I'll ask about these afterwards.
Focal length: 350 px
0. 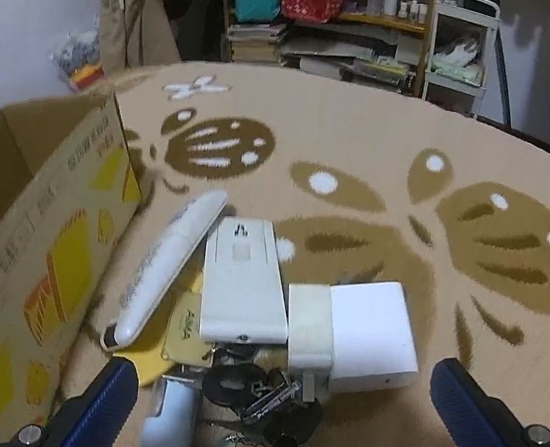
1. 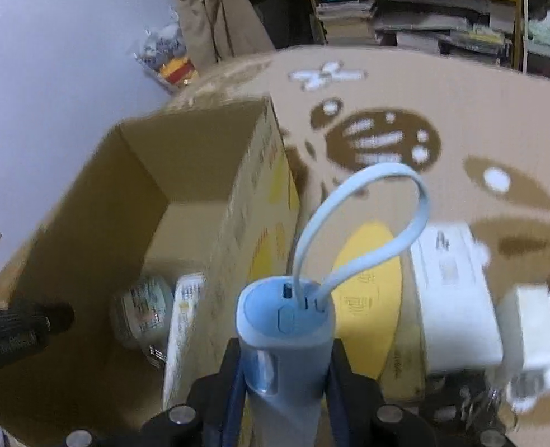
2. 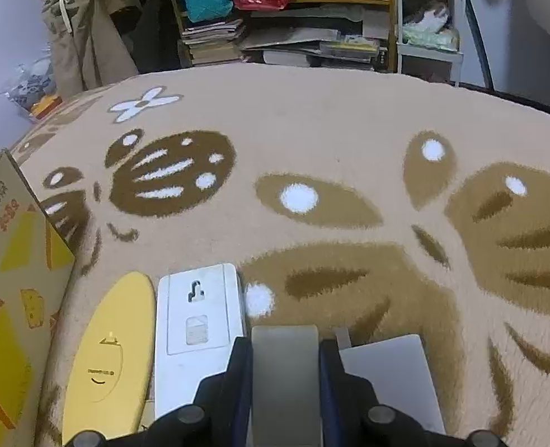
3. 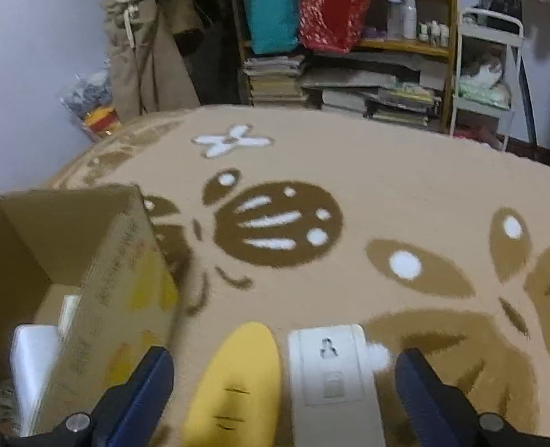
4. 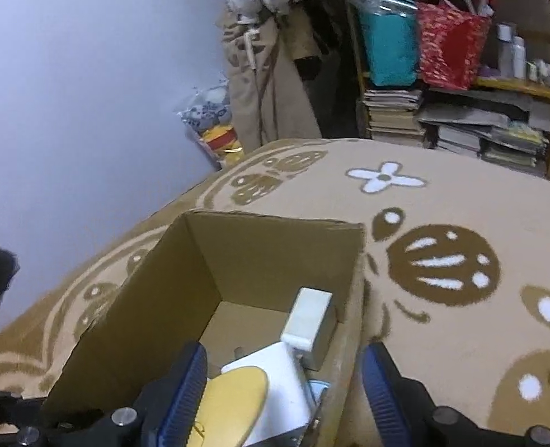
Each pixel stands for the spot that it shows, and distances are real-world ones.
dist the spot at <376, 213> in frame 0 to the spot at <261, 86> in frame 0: 0.279 metres.
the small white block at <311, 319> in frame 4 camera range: 0.232 metres.
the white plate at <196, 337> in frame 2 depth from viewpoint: 0.157 metres.
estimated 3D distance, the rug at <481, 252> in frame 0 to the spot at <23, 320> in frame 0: 0.328 metres.
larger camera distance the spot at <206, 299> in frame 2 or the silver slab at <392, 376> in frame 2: The spot at <206, 299> in frame 2.
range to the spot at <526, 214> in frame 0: 0.275 metres.
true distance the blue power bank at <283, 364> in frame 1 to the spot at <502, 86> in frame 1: 0.437 metres.
